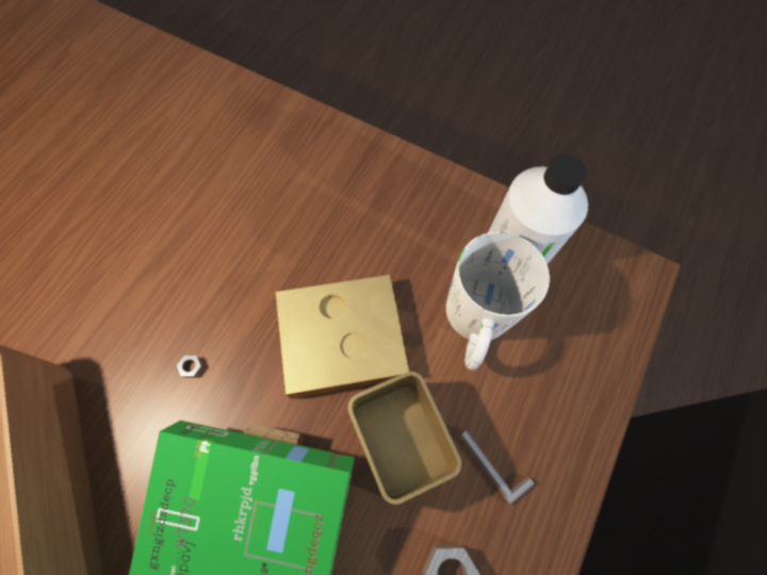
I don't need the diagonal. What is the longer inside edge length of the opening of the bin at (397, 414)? roughly 8.3 centimeters
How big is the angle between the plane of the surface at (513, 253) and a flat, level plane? roughly 87°
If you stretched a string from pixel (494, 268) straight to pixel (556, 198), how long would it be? roughly 10.1 centimeters
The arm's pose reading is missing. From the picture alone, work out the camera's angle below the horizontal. roughly 69°
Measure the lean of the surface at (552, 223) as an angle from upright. roughly 37°
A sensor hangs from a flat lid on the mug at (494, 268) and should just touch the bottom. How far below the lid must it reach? roughly 9.5 centimeters
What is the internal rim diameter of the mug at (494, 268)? roughly 7.4 centimeters
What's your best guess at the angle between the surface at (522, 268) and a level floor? roughly 87°
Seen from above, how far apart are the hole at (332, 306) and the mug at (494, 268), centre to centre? roughly 14.7 centimeters
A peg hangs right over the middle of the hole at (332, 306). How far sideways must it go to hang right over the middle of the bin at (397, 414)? roughly 13.6 centimeters
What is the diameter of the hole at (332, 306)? roughly 2.5 centimeters
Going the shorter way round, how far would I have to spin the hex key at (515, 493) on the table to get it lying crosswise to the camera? roughly 55°
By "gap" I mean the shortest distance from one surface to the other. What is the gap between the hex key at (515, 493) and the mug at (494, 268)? roughly 5.9 centimeters
